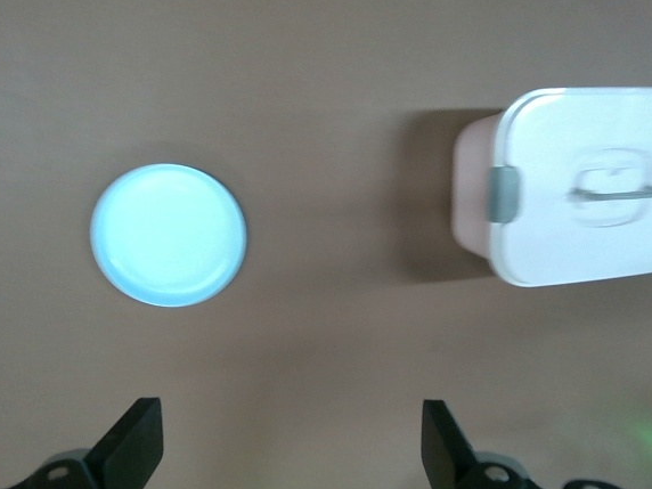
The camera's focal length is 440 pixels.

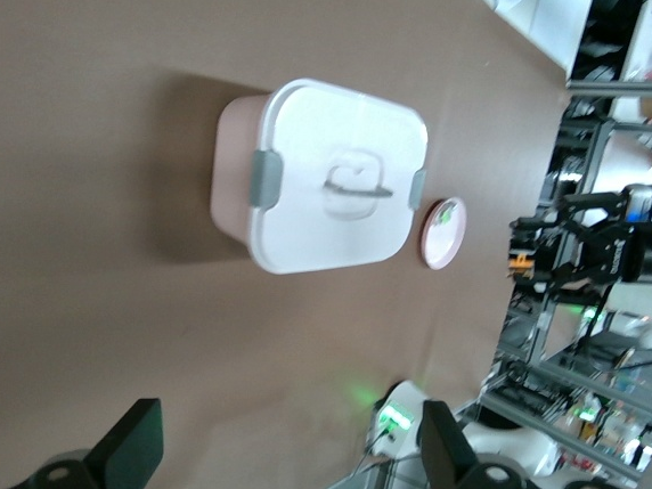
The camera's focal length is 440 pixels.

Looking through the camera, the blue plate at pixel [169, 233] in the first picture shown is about 22.8 in away.
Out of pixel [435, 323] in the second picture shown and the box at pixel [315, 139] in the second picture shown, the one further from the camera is pixel [435, 323] in the second picture shown.
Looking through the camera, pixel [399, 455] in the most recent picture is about 44.6 in away.
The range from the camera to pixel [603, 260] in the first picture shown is 22.8 in.
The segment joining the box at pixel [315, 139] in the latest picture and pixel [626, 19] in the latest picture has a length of 90.7 in.
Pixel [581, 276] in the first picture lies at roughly 22.7 in from the camera.
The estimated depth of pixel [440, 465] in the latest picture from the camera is 5.0 in.
